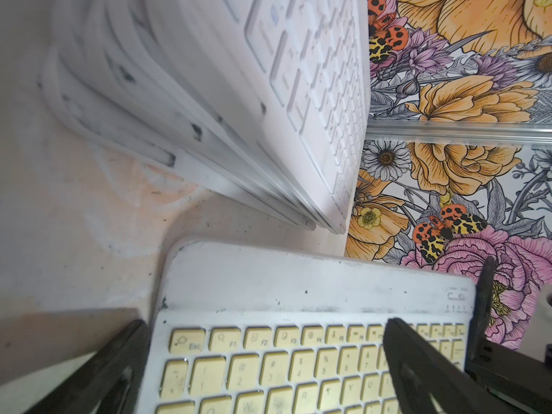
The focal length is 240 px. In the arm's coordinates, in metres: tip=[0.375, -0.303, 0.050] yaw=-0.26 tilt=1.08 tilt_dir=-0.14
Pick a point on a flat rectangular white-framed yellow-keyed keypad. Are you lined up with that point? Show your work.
Flat rectangular white-framed yellow-keyed keypad: pixel (269, 362)
Spot straight below the gripper: (226, 313)
Error right in the image: about 0.009 m
Error up in the image: about -0.031 m
Image right, in the arm's axes = (cos(yaw), sin(yaw)) = (cos(-0.26), sin(-0.26)) = (0.966, -0.257)
Image up, in the arm's axes = (-sin(yaw), cos(yaw)) = (0.257, 0.966)
Move = error right * image right + error up * image up = 0.009 * (0.966, -0.257) + (-0.031) * (0.257, 0.966) = (0.001, -0.032) m
New position = tip + move = (0.375, -0.303) + (0.001, -0.032) = (0.376, -0.335) m
Distance to move = sqrt(0.001^2 + (-0.032)^2) = 0.032 m
Lined up (within 0.02 m)? 0.032 >= 0.02, so no
